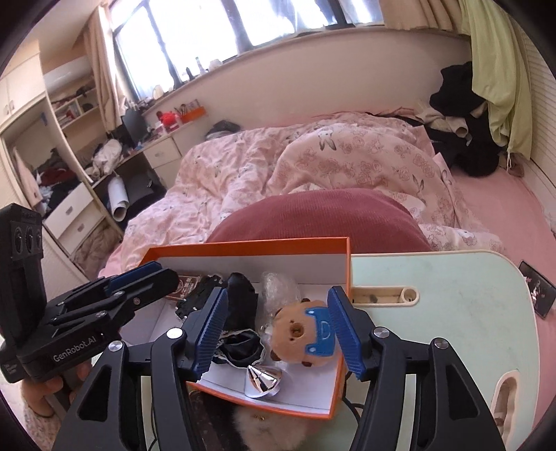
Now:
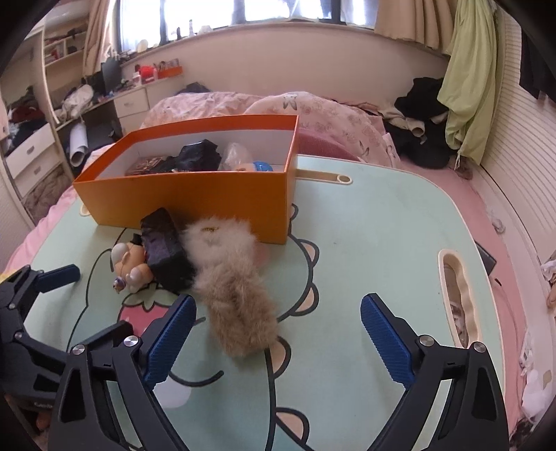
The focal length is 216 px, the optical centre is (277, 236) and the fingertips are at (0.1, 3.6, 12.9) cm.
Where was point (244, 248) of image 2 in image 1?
[295, 447]
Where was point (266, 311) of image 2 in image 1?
out of view
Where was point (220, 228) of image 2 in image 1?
[271, 419]
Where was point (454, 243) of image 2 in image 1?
[518, 360]
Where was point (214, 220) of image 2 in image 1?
[264, 412]
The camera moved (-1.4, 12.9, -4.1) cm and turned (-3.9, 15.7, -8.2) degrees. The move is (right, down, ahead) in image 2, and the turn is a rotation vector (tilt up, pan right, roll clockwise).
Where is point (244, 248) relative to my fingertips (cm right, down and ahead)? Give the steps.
In image 1: (295, 447)
Lens distortion: too large to triangulate
Depth ≈ 14.8 cm
Right of the camera = (x − centre x) × depth / focal length = (244 − 277) × 14.8 / 216 = -2.3 cm
Down from the camera = (y − centre y) × depth / focal length = (248 − 236) × 14.8 / 216 = 0.8 cm
From the fingertips = (right, down, depth) − fingertips = (-2.3, 0.8, 14.8) − (0.1, 3.6, 12.9) = (-2.4, -2.8, 1.9) cm
Between the fingers? no
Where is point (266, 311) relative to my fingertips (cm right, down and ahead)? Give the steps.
In image 1: out of view, so can't triangulate
Depth ≈ 11.3 cm
Right of the camera ≈ -0.6 cm
Down from the camera ≈ 4.1 cm
From the fingertips = (right, down, depth) − fingertips = (-0.6, 4.1, 11.3) − (0.1, 3.6, 12.9) = (-0.7, 0.5, -1.6) cm
Between the fingers? yes
